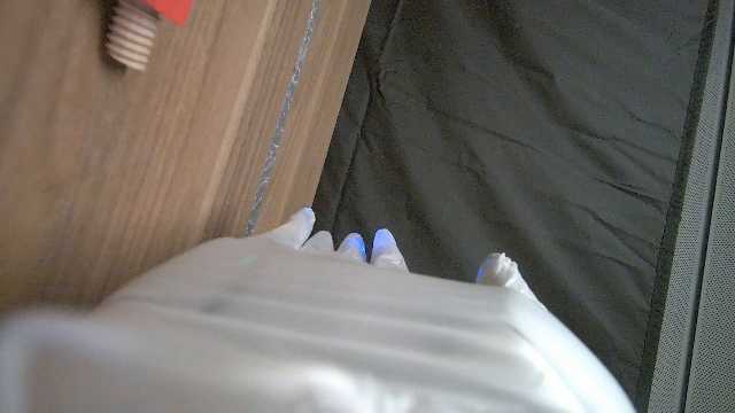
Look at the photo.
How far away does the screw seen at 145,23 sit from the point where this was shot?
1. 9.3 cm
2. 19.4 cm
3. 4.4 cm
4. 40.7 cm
1

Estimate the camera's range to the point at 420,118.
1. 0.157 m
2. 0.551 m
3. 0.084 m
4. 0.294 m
2

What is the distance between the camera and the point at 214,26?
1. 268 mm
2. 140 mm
2

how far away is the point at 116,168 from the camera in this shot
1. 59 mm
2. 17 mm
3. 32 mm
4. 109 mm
4

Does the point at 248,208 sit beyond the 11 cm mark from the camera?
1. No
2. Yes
2

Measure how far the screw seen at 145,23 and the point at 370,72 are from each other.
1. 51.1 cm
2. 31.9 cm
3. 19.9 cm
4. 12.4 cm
1

